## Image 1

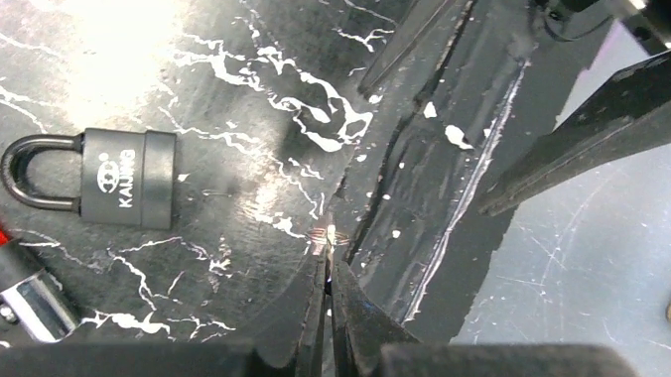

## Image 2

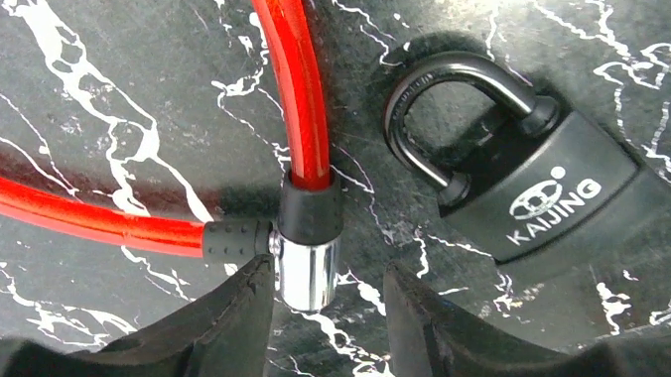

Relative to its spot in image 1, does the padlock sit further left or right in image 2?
right
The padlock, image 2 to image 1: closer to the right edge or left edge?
left edge
